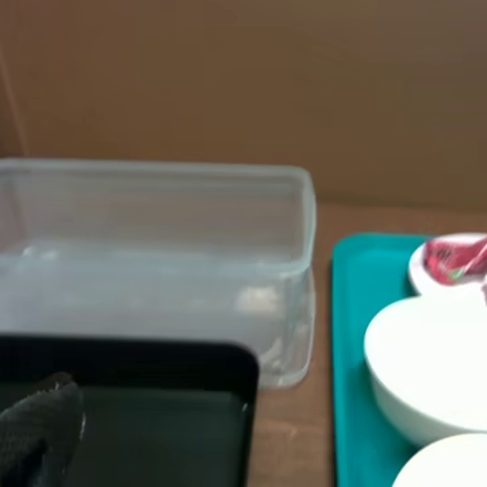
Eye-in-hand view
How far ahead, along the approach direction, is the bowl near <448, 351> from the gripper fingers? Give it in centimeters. 18.9 centimeters
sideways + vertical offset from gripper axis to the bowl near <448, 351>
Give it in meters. right 0.117 meters, down 0.143 meters
